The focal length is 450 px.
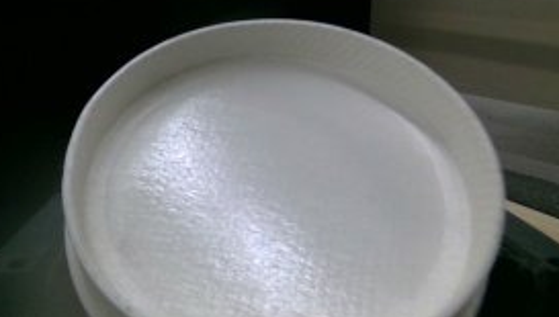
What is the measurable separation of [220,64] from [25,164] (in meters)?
0.95

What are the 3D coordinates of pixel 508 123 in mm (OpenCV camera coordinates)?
(836, -125, 1762)

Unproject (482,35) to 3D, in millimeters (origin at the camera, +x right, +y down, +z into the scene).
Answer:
(684, -418, 1640)

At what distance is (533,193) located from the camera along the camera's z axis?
173.7 centimetres

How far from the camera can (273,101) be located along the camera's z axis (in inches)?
3.34

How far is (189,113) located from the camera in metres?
0.08

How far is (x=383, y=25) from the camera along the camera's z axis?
1822 millimetres

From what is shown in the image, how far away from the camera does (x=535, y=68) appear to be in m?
1.60

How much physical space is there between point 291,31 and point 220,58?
0.01m

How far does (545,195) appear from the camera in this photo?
1.71 metres

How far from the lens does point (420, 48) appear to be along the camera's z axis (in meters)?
1.79

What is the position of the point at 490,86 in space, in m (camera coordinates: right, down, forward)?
(0.752, -0.256, 1.725)

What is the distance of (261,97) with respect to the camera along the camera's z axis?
8.5 centimetres

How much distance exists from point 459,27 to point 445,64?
0.15 meters

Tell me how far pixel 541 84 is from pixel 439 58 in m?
0.34

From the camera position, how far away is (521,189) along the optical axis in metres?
1.76
